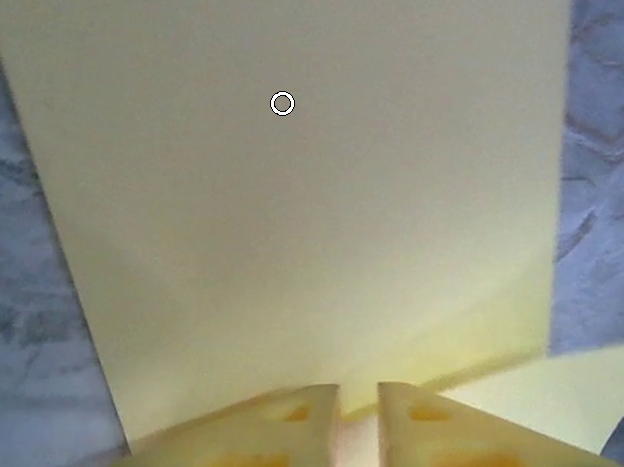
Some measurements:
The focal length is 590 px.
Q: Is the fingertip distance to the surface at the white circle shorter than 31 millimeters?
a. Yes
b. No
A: b
